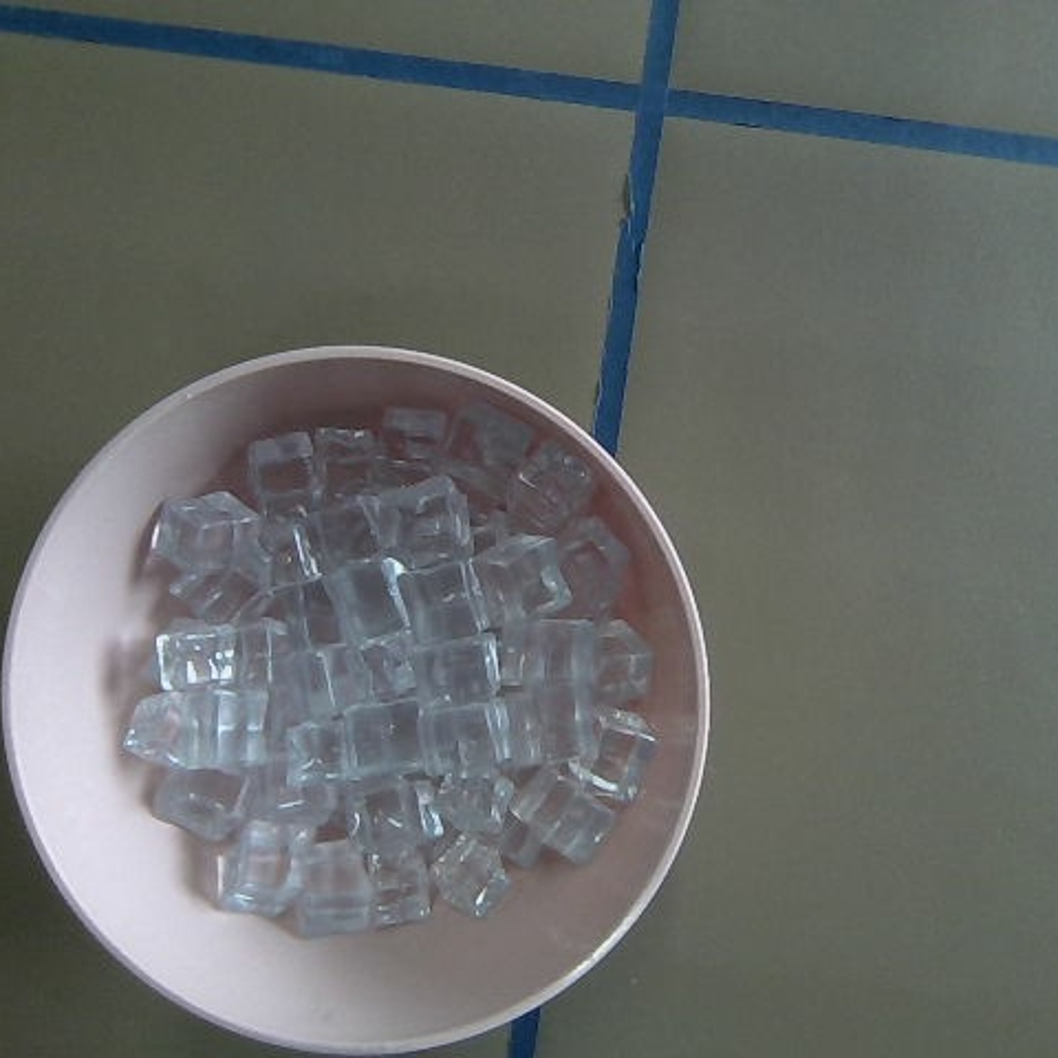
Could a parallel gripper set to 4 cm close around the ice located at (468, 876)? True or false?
True
